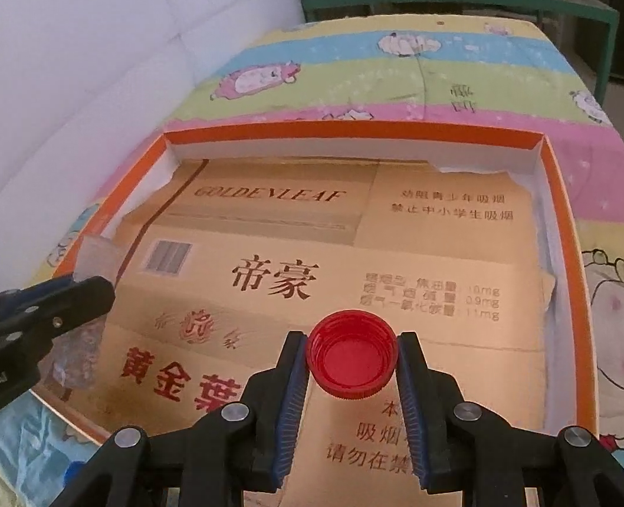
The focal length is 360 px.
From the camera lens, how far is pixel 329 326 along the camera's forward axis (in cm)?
11.9

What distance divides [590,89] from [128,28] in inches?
70.99

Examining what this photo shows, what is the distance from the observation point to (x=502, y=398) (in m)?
0.128

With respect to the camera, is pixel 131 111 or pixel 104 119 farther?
pixel 131 111

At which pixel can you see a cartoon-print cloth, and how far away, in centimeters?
(420, 79), 32.7 centimeters

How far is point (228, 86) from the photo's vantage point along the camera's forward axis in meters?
0.416

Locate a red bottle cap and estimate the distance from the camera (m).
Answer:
[351, 362], 0.117 m

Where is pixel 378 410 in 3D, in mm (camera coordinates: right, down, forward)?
(26, 66, 140)

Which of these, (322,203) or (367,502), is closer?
(367,502)

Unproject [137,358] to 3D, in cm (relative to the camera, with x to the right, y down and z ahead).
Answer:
(-10.0, 5.9, 18.2)

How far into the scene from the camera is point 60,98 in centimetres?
27.5

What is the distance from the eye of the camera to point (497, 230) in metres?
0.182

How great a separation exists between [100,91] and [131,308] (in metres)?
0.268

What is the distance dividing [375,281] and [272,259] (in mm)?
59

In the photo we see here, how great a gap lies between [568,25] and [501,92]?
6.638 ft

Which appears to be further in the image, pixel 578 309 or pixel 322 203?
pixel 322 203

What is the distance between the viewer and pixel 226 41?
0.520 meters

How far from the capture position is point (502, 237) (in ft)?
0.585

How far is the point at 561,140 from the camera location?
9.03 inches
